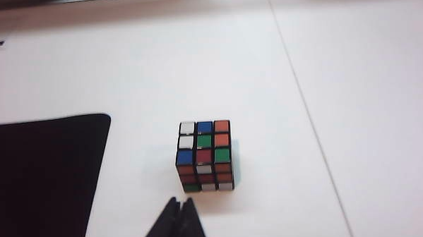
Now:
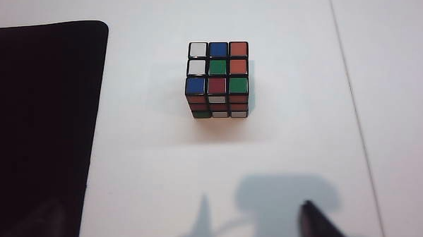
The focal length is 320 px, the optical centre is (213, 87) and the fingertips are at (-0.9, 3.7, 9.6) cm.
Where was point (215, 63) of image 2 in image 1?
[202, 138]
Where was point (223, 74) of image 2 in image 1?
[209, 147]
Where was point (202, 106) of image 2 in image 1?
[191, 177]
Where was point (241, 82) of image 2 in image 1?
[225, 152]
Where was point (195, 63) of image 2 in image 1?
[185, 138]
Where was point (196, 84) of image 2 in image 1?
[186, 156]
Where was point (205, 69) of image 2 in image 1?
[193, 143]
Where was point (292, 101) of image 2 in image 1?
[274, 173]
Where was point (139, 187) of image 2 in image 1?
out of view
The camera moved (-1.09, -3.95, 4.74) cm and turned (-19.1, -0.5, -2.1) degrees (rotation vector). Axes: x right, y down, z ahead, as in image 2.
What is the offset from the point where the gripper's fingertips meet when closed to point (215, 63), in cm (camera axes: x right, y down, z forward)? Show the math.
In image 1: (202, 138)
Lens distortion: small
With the camera's turn undone = (202, 138) rotated by (19.1, 0.5, 2.1) degrees = (205, 30)
Parallax in y = 30 − 63 = -33 px
Pixels from centre = 30 − 87 = -57 px
Depth = (focal length × move down − pixels from centre × move ahead) ÷ parallax = (320 × (-3.95) − (-57) × 4.74) ÷ (-33) = (-1264 − (-270.18)) ÷ (-33) = -993.82 ÷ (-33) = 30.1 cm
Right of the camera = (x − centre x) × depth ÷ focal length = (215 − 213) × 30.1 ÷ 320 = 0.2 cm
Down from the camera = (y − centre y) × depth ÷ focal length = (63 − 87) × 30.1 ÷ 320 = -2.3 cm
From the fingertips = (right, down, depth) − fingertips = (0.2, -2.3, 30.1) − (-0.9, 3.7, 9.6) = (1.1, -6.0, 20.5) cm
Is that point where the fingertips would close? no
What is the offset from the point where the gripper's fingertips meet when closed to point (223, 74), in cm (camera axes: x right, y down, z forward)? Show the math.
In image 1: (209, 147)
Lens distortion: small
With the camera's turn undone = (209, 147) rotated by (19.1, 0.5, 2.1) degrees = (212, 39)
Parallax in y = 39 − 74 = -35 px
Pixels from centre = 39 − 87 = -48 px
Depth = (focal length × move down − pixels from centre × move ahead) ÷ parallax = (320 × (-3.95) − (-48) × 4.74) ÷ (-35) = (-1264 − (-227.52)) ÷ (-35) = -1036.48 ÷ (-35) = 29.6 cm
Right of the camera = (x − centre x) × depth ÷ focal length = (223 − 213) × 29.6 ÷ 320 = 0.9 cm
Down from the camera = (y − centre y) × depth ÷ focal length = (74 − 87) × 29.6 ÷ 320 = -1.2 cm
From the fingertips = (right, down, depth) − fingertips = (0.9, -1.2, 29.6) − (-0.9, 3.7, 9.6) = (1.8, -4.9, 20.0) cm
Is that point where the fingertips would close? no
